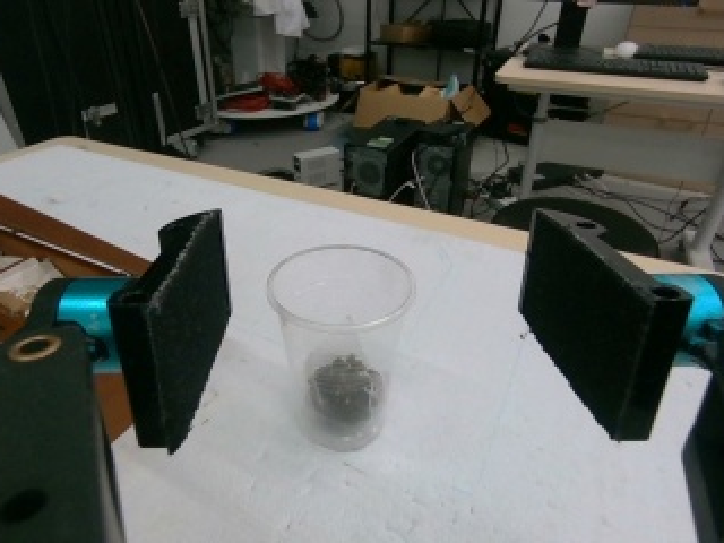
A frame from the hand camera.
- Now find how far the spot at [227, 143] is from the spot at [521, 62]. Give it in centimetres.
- Close to 174.0 cm.
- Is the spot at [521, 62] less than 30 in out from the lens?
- No
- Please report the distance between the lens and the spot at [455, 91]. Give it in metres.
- I'd say 2.616 m.
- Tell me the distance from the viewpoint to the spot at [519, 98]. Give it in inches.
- I'd estimate 108.0 in.
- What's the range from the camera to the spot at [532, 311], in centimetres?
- It's about 11.3 cm away.
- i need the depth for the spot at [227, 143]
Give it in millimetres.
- I'd estimate 2696 mm.
